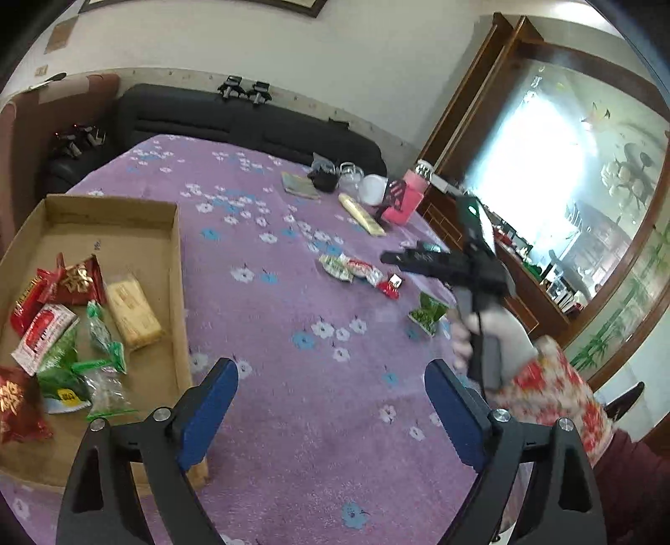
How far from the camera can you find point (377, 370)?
0.268 meters

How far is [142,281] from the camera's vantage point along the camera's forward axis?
0.679ft

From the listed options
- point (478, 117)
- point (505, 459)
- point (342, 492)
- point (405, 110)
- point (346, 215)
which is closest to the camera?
point (505, 459)

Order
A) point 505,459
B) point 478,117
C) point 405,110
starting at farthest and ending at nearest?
point 405,110 → point 478,117 → point 505,459

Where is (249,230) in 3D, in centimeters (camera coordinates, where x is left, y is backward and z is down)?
(11.8, -35.7, -8.6)

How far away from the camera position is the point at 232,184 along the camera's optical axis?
0.449 meters

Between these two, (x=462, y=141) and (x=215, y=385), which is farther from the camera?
(x=462, y=141)

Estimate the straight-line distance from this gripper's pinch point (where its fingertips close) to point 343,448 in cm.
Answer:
11.3

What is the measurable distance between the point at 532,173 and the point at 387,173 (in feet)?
3.952

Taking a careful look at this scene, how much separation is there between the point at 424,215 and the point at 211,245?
58.94 inches

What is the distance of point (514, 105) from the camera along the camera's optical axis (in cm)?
109.6

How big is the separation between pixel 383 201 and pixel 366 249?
178 mm

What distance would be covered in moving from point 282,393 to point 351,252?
11.29 inches

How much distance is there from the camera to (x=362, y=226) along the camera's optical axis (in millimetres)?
548

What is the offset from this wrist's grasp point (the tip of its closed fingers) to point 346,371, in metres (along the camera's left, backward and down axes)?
(-0.017, -0.119, 0.048)

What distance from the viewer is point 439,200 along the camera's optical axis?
1.384 metres

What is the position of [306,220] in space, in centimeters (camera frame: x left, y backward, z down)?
(4.3, -44.8, -12.2)

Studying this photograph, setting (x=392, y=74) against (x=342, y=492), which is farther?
(x=392, y=74)

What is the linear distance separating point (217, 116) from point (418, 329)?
1.490 m

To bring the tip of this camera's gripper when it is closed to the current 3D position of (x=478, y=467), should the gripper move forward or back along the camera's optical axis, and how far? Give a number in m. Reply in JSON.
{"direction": "back", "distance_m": 0.076}

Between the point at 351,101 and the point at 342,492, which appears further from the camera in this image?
the point at 351,101

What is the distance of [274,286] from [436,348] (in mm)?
239

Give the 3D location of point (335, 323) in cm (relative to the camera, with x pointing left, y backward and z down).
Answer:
(-0.6, -29.6, 3.9)

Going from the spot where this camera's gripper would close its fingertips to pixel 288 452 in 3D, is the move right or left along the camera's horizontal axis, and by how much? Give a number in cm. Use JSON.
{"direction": "left", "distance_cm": 3.1}

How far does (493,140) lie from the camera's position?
50.75 inches

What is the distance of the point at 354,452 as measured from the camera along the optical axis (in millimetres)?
185

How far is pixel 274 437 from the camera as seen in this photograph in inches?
6.70
